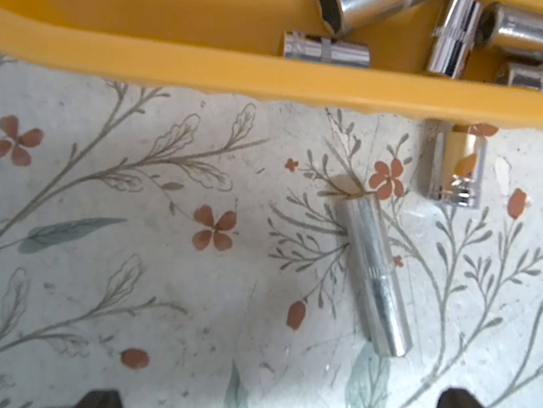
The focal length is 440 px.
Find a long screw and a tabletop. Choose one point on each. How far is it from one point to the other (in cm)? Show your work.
Long screw: at (375, 274), depth ~ 13.5 cm
Tabletop: at (19, 318), depth ~ 12.5 cm
Offset in the image plane ~ 10.3 cm
Depth offset = 13.5 - 12.5 = 1.0 cm
Straight-line distance = sqrt(offset in the image plane**2 + depth offset**2) = sqrt(10.3**2 + 1.0**2) = 10.3 cm
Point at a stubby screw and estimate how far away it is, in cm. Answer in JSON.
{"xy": [457, 164], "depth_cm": 14.2}
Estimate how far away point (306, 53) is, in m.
0.131
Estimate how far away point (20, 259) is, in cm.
12.6
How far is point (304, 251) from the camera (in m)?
0.136
